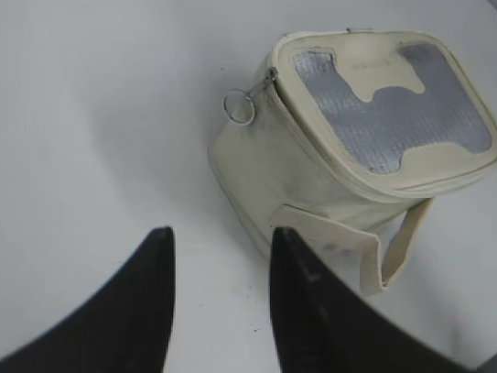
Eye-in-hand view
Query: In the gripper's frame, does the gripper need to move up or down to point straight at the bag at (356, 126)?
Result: Down.
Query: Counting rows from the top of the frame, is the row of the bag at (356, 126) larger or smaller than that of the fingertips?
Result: Smaller.
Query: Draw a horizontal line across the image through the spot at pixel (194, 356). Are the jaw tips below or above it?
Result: Above.
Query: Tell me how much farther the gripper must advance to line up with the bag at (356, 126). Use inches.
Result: 8.2 inches.
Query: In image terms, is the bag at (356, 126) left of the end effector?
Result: No.
